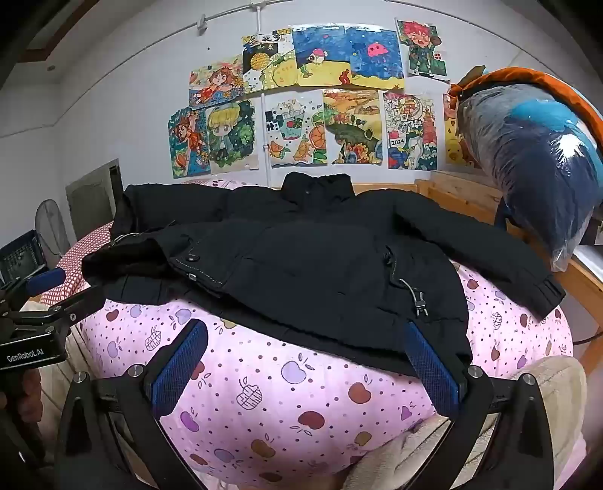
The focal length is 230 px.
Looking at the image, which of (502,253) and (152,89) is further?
(152,89)

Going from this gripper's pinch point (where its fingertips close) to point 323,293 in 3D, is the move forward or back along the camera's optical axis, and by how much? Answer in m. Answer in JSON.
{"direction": "forward", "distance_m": 0.054}

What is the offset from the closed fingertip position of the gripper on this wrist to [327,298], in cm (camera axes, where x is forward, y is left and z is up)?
(5.1, -1.8, 0.1)

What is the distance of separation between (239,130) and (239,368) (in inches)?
42.00

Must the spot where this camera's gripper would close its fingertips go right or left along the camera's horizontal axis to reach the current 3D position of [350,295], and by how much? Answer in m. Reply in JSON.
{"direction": "right", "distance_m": 0.037}

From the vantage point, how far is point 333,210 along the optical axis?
2.100 ft

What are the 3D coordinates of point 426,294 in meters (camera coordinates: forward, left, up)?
(0.196, -0.117, -0.038)

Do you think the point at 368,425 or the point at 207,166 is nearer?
the point at 368,425

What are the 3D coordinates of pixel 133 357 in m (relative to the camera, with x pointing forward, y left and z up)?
(0.166, 0.166, -0.102)

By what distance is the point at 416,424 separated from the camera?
5.52 inches

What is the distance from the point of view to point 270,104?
89.5 cm

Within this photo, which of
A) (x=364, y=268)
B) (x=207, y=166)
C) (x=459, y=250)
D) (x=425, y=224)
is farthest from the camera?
(x=207, y=166)

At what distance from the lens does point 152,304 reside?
20.6 centimetres

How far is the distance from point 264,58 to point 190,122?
1.596 feet

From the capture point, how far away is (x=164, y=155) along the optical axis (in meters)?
1.02

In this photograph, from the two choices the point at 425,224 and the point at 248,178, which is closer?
the point at 425,224

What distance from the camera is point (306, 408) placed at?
0.478ft

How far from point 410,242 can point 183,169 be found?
1.15 m

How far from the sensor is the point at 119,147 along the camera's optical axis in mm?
1009

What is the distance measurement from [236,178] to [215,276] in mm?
988

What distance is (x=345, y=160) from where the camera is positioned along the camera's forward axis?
971 millimetres

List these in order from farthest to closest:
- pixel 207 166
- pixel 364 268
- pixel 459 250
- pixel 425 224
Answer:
1. pixel 207 166
2. pixel 425 224
3. pixel 459 250
4. pixel 364 268

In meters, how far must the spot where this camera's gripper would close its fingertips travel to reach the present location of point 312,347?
0.05

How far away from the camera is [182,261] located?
18.2 cm

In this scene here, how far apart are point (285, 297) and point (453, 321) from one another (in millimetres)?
144

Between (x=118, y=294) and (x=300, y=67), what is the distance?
1.08 meters

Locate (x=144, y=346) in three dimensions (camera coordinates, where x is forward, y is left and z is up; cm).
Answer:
(17.1, 15.2, -8.9)
